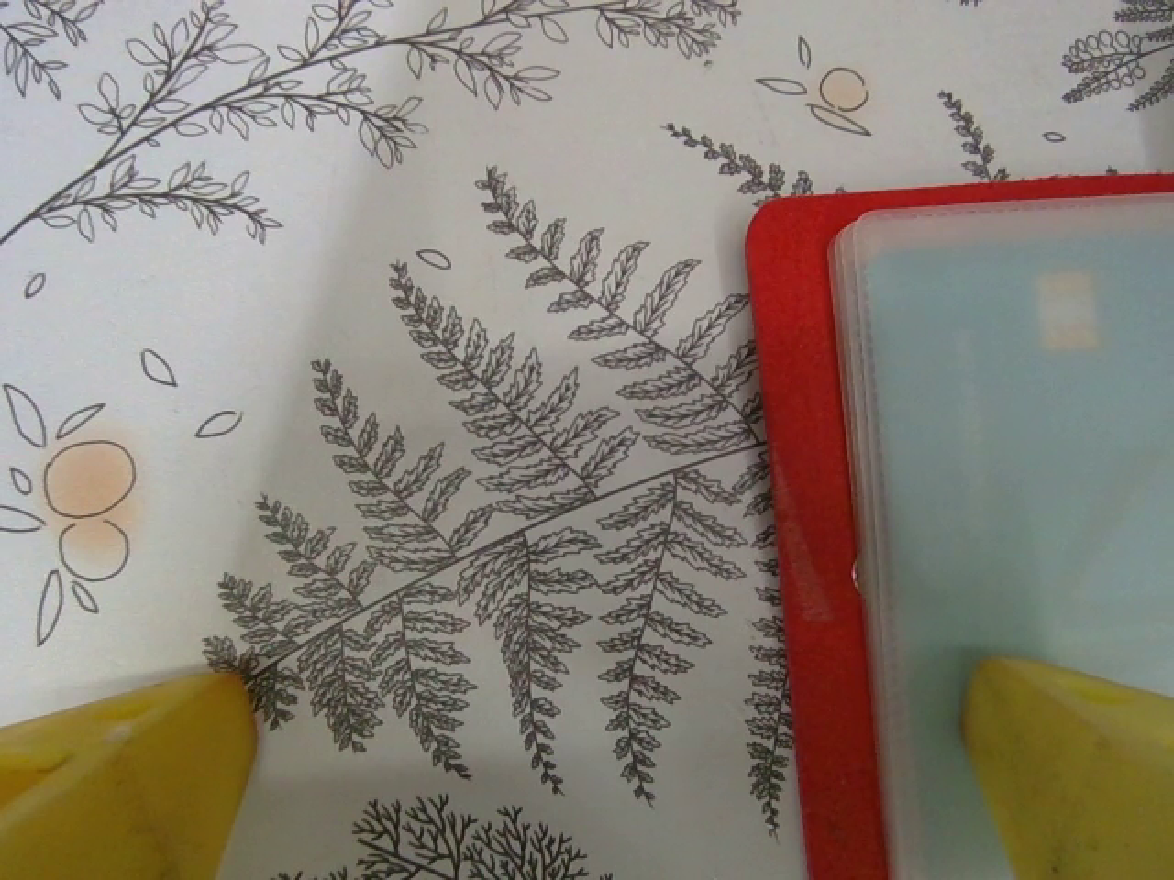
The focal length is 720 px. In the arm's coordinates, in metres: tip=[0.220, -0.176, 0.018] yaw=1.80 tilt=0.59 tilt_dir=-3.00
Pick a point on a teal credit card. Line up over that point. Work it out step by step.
Teal credit card: pixel (1020, 349)
Where the gripper would land: (604, 692)
Offset right in the image: about 0.057 m
Offset up in the image: about 0.046 m
Image right, in the arm's axes = (cos(yaw), sin(yaw)) = (cos(1.80), sin(1.80)) = (-0.227, 0.974)
Image up, in the arm's axes = (-sin(yaw), cos(yaw)) = (-0.974, -0.227)
Move = offset right * image right + offset up * image up = 0.057 * (-0.227, 0.974) + 0.046 * (-0.974, -0.227) = (-0.058, 0.045) m
New position = tip + move = (0.220, -0.176) + (-0.058, 0.045) = (0.162, -0.131) m
Distance to move = sqrt((-0.058)^2 + 0.045^2) = 0.073 m
Lined up before moving (within 0.02 m)? 0.073 >= 0.02, so no
